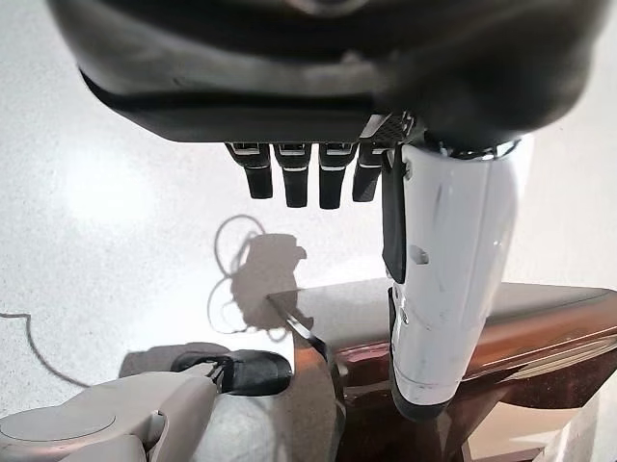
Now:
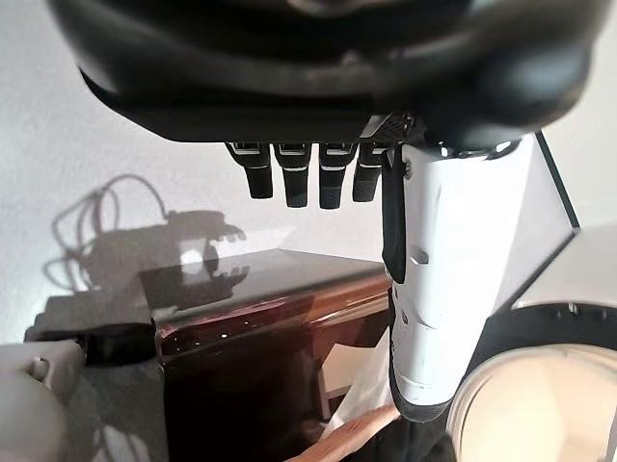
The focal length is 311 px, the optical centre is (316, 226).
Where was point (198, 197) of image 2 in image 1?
[322, 221]
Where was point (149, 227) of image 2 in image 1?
[278, 251]
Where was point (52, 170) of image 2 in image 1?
[199, 199]
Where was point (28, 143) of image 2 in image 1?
[182, 176]
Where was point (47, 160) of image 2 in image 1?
[196, 190]
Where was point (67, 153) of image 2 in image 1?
[211, 183]
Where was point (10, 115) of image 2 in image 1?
[169, 153]
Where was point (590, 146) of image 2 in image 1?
out of view
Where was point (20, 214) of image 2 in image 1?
[173, 238]
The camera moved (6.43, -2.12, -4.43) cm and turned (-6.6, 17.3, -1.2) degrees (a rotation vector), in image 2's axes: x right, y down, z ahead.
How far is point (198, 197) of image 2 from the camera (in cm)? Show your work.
In image 1: (322, 221)
Lens distortion: small
Without the rotation = (322, 221) rotated by (6.6, -17.3, 1.2) degrees = (226, 183)
Shift in x = 226 - 198 = 28 px
Pixels from centre = 226 - 316 = -90 px
Depth = (focal length * move right - pixels from centre * move ahead) / shift = (311 * 6.43 - (-90) * (-4.43)) / 28 = (1999.73 - 398.7) / 28 = 1601.03 / 28 = 57.2 cm
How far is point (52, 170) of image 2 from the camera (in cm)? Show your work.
In image 1: (199, 199)
Lens distortion: small
Without the rotation = (199, 199) rotated by (6.6, -17.3, 1.2) degrees = (71, 149)
Shift in y = 149 - 170 = -21 px
Pixels from centre = 149 - 226 = -77 px
Depth = (focal length * move down - pixels from centre * move ahead) / shift = (311 * (-2.12) - (-77) * (-4.43)) / (-21) = (-659.32 - 341.11) / (-21) = -1000.43 / (-21) = 47.6 cm
